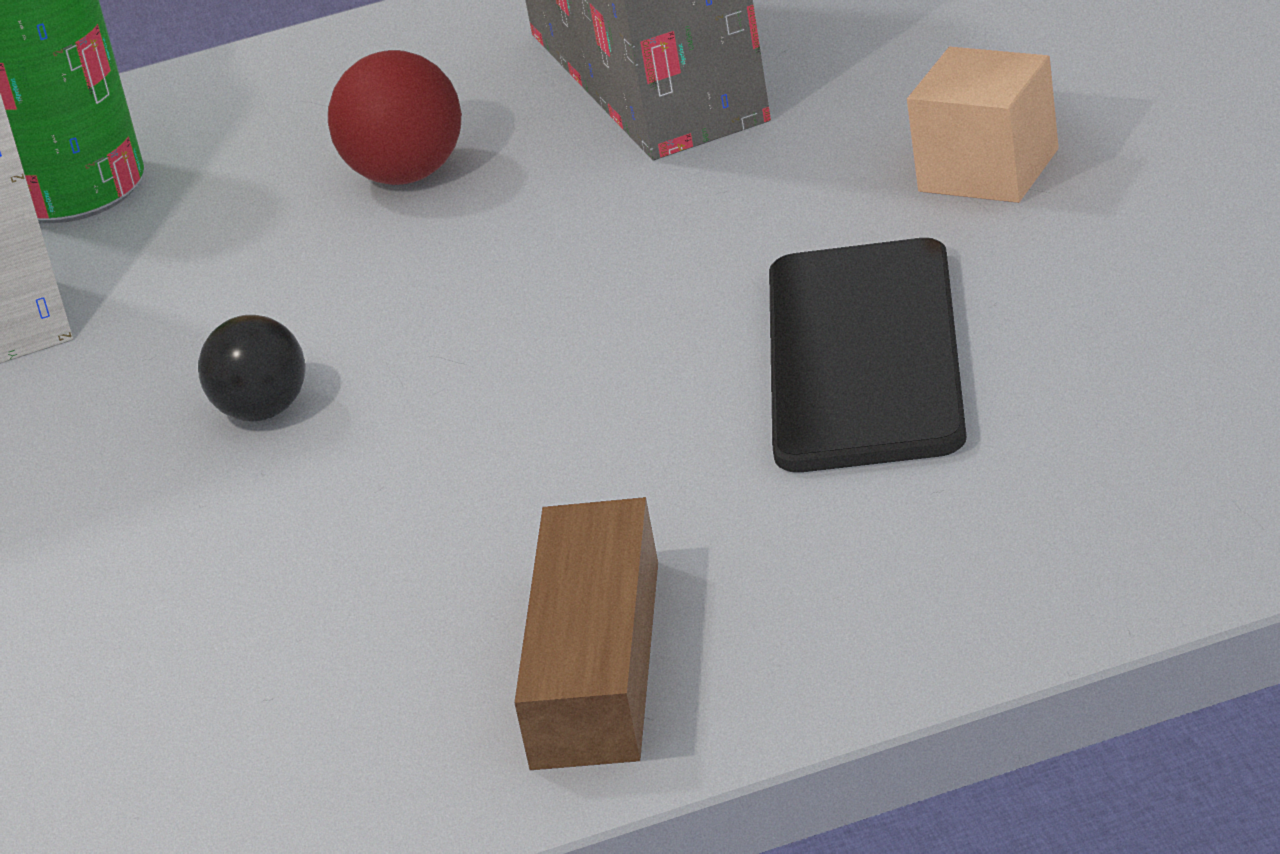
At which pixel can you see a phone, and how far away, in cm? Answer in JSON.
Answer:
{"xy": [864, 356], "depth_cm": 126.4}

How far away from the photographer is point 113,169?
1470 millimetres

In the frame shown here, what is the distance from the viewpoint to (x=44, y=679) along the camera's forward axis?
1185mm

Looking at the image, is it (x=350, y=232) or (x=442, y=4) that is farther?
(x=442, y=4)

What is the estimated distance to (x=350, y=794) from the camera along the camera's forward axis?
1.102 metres

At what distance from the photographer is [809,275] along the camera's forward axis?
1.321 m

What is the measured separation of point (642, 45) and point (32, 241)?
10.78 inches

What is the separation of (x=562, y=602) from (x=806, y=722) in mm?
96

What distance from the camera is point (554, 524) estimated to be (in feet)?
3.821

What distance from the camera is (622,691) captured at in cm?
107.8

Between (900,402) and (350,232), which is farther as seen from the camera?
(350,232)

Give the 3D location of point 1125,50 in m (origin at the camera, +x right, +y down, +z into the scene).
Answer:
(0.217, -0.168, 1.456)

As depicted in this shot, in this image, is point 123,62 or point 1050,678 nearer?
point 1050,678

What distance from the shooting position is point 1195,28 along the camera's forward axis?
146.3 cm

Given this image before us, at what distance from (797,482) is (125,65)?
7.768 feet

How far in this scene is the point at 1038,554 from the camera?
1.154 metres

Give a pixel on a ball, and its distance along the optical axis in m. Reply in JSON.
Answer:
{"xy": [251, 367], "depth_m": 1.282}

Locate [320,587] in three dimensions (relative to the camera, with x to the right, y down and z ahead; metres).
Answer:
(-0.118, 0.059, 1.206)

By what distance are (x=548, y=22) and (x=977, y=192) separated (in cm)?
26.0
